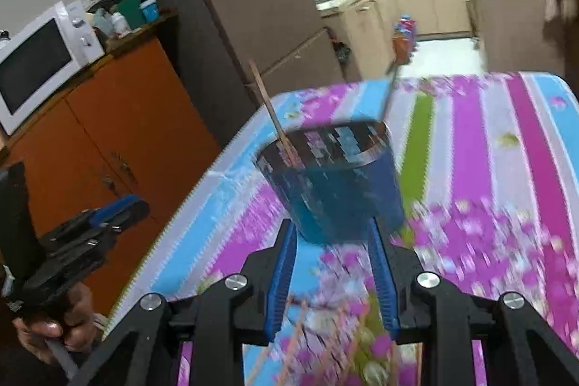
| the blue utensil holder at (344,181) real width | 133 mm |
